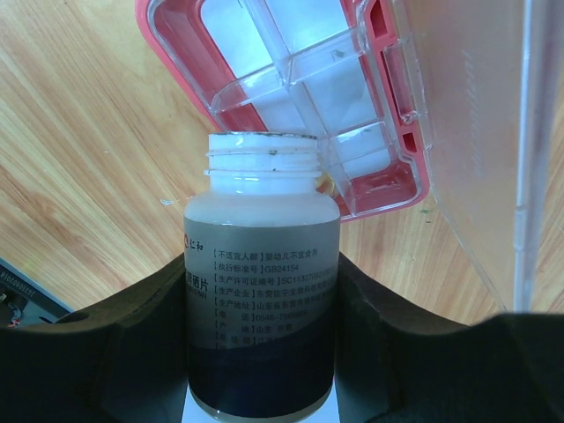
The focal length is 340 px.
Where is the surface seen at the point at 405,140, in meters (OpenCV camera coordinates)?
(0.049, -0.027, 0.132)

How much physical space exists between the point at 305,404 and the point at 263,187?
0.07 metres

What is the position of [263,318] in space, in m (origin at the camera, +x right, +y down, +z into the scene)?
(-0.005, 0.030, 0.094)

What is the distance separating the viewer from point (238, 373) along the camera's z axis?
96 millimetres

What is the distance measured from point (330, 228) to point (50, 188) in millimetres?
159

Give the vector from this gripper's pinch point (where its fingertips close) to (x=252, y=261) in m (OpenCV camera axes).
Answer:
(-0.001, -0.006, -0.057)

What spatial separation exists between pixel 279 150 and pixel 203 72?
0.04 metres

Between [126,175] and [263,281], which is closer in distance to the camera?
[263,281]

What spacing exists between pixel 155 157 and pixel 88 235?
0.296ft

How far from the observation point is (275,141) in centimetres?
9.4

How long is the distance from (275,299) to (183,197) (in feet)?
0.34

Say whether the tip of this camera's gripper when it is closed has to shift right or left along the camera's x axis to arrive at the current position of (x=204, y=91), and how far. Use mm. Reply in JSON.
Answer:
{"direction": "left", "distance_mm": 19}

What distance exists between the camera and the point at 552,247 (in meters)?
0.19

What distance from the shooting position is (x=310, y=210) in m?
0.10

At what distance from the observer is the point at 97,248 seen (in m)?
0.22

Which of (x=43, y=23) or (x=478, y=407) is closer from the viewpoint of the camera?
(x=478, y=407)

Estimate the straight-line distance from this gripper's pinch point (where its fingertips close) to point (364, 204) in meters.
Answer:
0.05

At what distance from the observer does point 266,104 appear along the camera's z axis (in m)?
0.13

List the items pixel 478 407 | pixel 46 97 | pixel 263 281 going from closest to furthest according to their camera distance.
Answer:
1. pixel 478 407
2. pixel 263 281
3. pixel 46 97

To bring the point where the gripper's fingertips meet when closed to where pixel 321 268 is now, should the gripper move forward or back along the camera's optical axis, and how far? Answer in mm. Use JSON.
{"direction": "back", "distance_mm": 49}

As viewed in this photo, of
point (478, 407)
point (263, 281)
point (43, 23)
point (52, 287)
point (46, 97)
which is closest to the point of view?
point (478, 407)

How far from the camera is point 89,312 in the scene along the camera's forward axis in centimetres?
7.9

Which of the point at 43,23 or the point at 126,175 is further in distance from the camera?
the point at 126,175

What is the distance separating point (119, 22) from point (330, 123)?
0.08m

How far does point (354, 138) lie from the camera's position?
0.14 m

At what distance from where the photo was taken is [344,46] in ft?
0.36

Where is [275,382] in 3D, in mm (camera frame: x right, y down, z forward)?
(-1, 49, 97)
